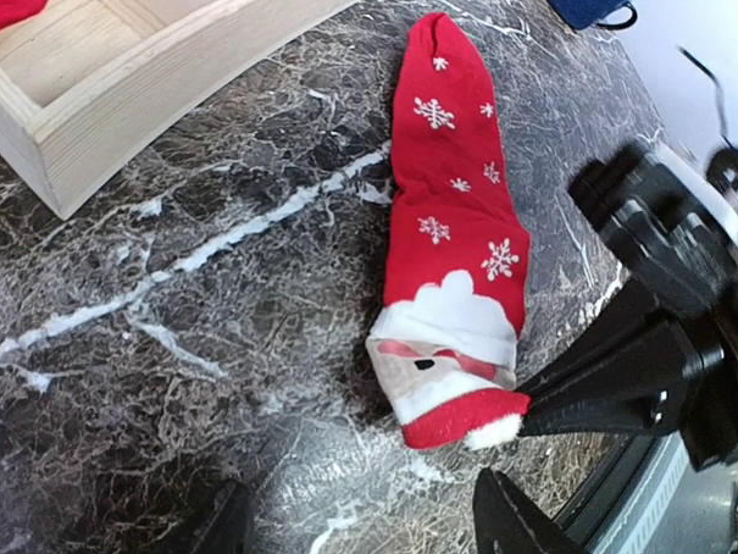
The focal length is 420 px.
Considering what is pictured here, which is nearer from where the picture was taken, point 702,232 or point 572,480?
point 702,232

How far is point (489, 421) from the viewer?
14.0 cm

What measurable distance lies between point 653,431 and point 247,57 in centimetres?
23.3

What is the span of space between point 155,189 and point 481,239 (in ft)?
0.447

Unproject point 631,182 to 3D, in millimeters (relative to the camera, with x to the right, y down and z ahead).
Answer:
(59, -21, 80)

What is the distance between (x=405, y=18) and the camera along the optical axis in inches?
9.23

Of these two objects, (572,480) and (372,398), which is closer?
(372,398)

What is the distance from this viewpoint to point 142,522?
4.19 inches

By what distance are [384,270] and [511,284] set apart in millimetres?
61

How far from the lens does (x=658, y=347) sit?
0.389 feet

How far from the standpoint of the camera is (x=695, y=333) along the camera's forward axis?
0.364ft

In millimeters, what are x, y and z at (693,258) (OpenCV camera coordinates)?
(77, -4, 79)

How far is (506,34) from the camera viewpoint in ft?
0.997

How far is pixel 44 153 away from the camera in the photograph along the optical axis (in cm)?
7.6

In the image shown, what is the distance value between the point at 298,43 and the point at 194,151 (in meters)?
0.085

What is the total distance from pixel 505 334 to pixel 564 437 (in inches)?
3.79

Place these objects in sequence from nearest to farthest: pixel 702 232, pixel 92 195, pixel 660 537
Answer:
1. pixel 702 232
2. pixel 92 195
3. pixel 660 537

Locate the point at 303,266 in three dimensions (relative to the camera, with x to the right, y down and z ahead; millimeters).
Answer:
(-25, -4, 159)

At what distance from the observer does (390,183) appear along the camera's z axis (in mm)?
192

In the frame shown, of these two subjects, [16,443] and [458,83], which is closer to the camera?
[16,443]

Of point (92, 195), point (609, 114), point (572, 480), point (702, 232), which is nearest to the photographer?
point (702, 232)

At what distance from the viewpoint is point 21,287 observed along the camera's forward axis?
0.103 metres

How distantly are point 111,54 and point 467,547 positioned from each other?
270mm
